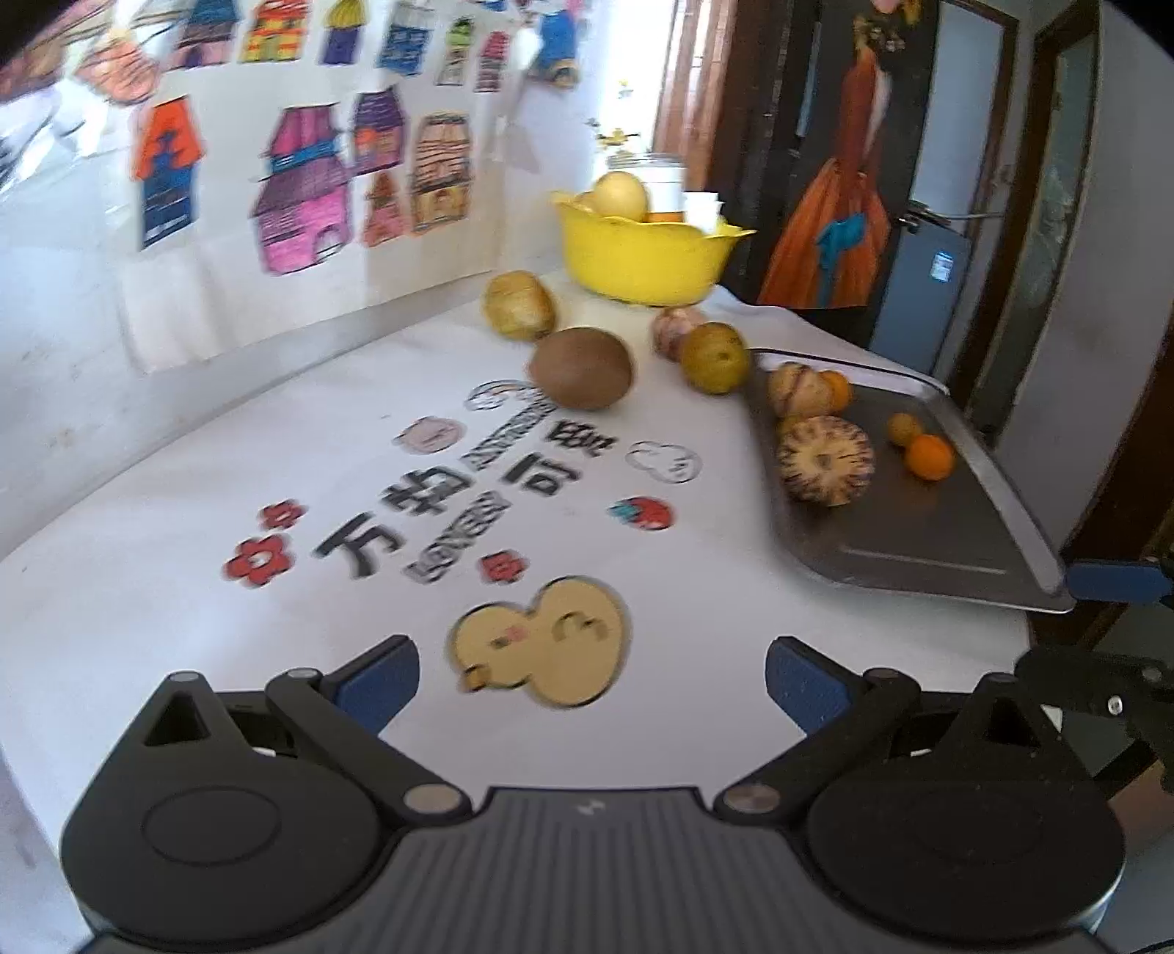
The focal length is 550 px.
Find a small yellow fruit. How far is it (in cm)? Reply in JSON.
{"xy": [715, 359], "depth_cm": 35.5}
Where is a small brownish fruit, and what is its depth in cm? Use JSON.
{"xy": [580, 369], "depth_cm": 31.1}
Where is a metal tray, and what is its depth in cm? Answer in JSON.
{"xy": [963, 538], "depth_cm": 27.4}
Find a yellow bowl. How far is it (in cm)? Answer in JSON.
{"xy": [646, 263], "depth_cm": 47.7}
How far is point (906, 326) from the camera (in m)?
1.611
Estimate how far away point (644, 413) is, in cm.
34.7
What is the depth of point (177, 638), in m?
0.157
